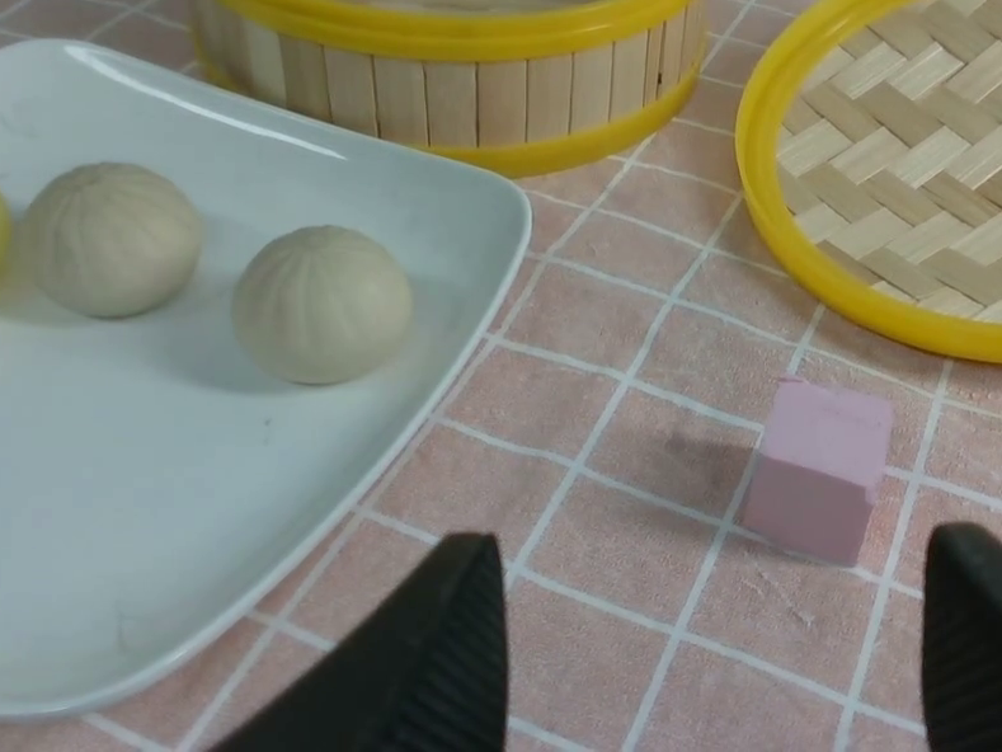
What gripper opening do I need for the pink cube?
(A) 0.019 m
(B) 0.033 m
B
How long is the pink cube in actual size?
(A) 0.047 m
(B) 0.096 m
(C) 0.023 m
A
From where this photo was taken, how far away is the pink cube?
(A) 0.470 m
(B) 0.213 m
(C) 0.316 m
C
